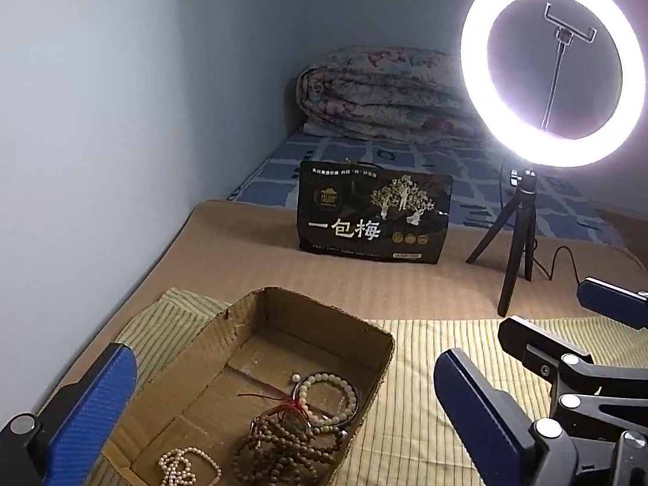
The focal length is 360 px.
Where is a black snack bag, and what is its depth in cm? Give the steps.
Location: (372, 215)
Edges: (296, 203), (450, 220)
Size in the image = √((450 - 296)² + (220 - 203)²) = 155 px
True size ≈ 23.7 cm
Distance = focal length · true size / size in the image = 360 · 23.7 / 155 = 55.0 cm
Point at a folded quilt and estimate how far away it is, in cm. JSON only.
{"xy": [386, 91], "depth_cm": 107.4}
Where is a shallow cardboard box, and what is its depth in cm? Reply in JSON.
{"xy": [327, 328], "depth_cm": 38.8}
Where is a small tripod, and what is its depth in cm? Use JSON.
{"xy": [527, 206], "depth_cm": 41.2}
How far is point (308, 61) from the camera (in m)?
1.35
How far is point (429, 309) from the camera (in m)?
0.46
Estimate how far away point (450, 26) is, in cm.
113.6
